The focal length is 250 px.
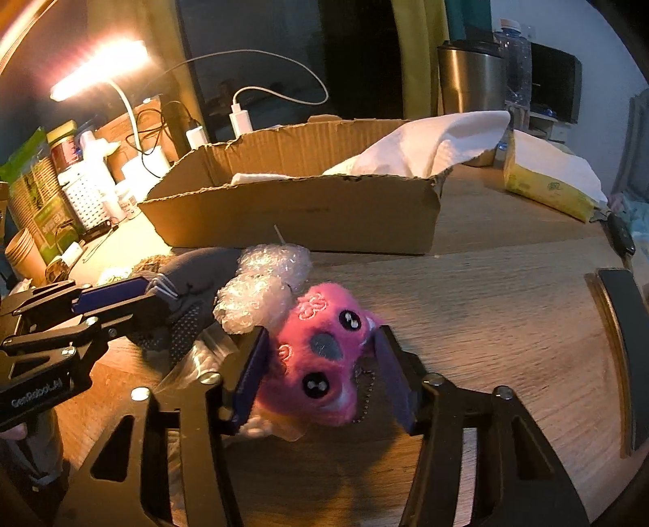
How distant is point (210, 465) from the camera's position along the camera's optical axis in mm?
40

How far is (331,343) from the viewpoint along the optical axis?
0.104 meters

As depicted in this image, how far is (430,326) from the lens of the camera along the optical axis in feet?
0.445

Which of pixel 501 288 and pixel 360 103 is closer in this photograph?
pixel 501 288

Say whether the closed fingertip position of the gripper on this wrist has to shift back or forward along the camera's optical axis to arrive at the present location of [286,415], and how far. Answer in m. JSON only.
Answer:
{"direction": "back", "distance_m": 0.032}

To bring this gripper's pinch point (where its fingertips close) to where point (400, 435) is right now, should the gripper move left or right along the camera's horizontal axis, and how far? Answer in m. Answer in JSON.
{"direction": "right", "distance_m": 0.038}

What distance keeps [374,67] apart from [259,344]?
0.926 meters

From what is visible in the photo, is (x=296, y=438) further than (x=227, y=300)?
No

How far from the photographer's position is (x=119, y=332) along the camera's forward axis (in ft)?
0.316

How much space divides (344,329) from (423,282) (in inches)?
3.11

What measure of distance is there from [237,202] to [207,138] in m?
0.486

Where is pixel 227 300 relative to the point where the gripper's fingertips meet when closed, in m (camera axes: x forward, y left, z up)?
(0.006, 0.054, 0.016)

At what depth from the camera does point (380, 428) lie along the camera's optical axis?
10.1cm

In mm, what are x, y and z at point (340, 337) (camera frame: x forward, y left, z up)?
(106, -9, -31)

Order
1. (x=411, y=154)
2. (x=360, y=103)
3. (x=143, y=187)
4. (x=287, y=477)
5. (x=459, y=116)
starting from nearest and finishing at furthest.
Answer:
(x=287, y=477), (x=459, y=116), (x=411, y=154), (x=143, y=187), (x=360, y=103)

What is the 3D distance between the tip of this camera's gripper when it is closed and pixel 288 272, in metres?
0.041

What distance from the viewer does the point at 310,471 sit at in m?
0.090

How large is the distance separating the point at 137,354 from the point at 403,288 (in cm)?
20.7

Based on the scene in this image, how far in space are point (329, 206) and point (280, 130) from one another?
146 mm

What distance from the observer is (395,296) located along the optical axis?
155 millimetres

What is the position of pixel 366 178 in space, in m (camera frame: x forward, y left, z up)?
(0.130, -0.025, 0.048)

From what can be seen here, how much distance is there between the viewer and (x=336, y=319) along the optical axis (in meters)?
0.110

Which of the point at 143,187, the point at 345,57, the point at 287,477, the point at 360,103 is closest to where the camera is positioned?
the point at 287,477

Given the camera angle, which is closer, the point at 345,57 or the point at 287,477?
the point at 287,477

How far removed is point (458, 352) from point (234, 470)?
0.139 m

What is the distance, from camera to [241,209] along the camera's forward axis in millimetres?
168

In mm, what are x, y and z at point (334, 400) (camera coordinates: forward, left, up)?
(93, -6, -56)
